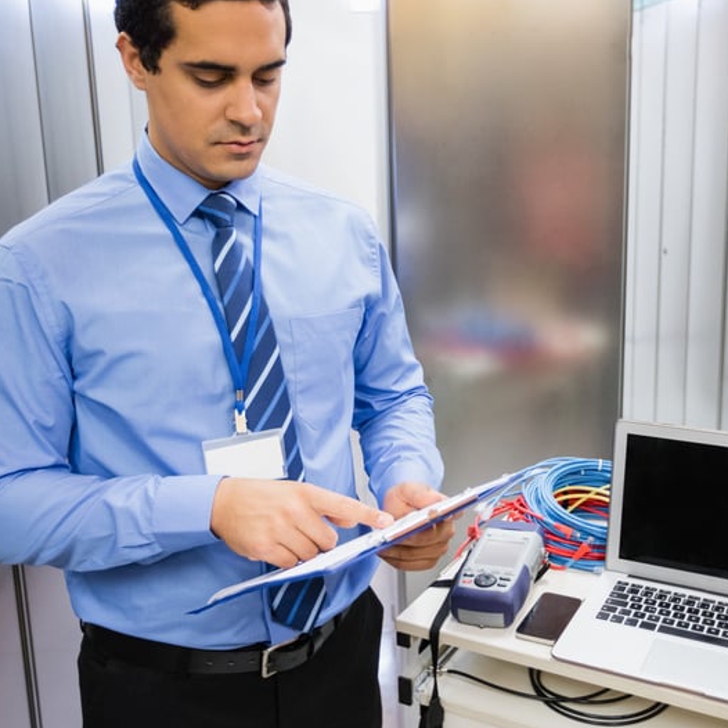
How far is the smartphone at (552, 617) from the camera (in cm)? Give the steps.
Opposite edges: (516, 634), (581, 599)
Actual size across the line of sight: about 13.4 cm
Size in the image = sqrt((581 - 516)^2 + (634 - 599)^2) = 74 px
Focal length: about 850 px
Depth = focal length * actual size / size in the image = 850 * 13.4 / 74 = 153.9 cm
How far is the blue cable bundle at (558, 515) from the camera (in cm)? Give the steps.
Opposite edges: (496, 501), (610, 501)
Actual size across the line of sight: about 26.5 cm
Size in the image = 610 - 496 = 114 px
Depth = focal length * actual size / size in the image = 850 * 26.5 / 114 = 197.6 cm
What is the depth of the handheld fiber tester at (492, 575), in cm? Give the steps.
Opposite edges: (523, 523), (472, 626)
Actual size across the line of sight: about 21.4 cm
Size in the image = sqrt((523 - 472)^2 + (626 - 523)^2) = 115 px
Depth = focal length * actual size / size in the image = 850 * 21.4 / 115 = 158.2 cm
